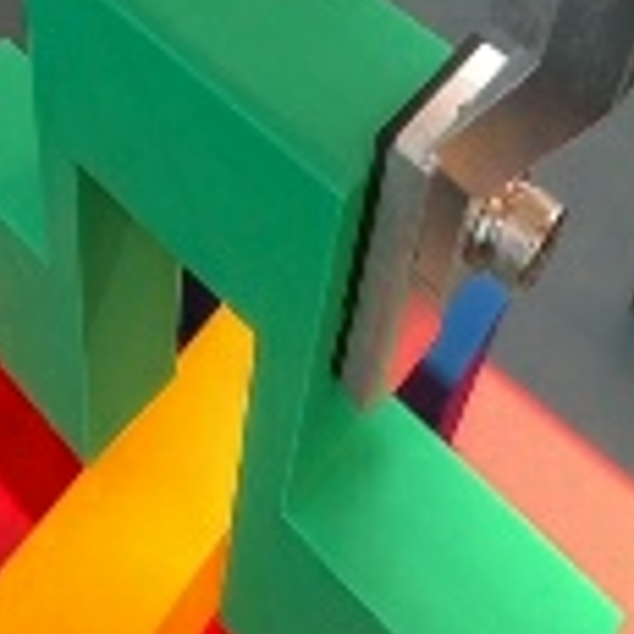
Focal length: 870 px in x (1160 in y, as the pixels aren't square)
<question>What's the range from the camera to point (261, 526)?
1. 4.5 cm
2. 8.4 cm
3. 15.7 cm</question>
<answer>3</answer>
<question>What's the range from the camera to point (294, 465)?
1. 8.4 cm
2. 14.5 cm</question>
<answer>2</answer>
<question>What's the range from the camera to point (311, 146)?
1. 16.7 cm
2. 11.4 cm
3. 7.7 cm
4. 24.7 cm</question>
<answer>2</answer>
